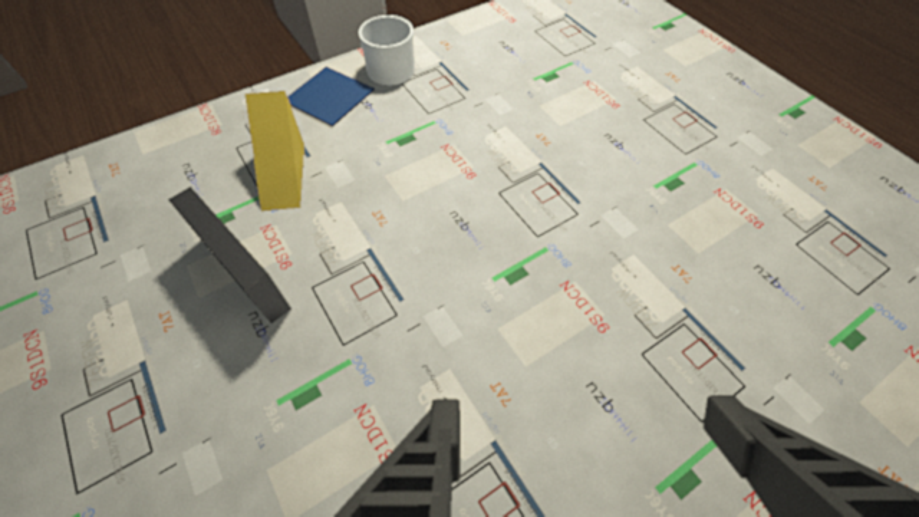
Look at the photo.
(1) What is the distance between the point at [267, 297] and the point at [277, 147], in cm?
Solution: 18.1
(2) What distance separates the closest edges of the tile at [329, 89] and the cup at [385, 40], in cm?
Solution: 1.3
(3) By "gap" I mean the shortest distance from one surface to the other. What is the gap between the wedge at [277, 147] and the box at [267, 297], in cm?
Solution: 4.2
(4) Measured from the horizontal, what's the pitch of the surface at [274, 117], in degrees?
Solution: 38
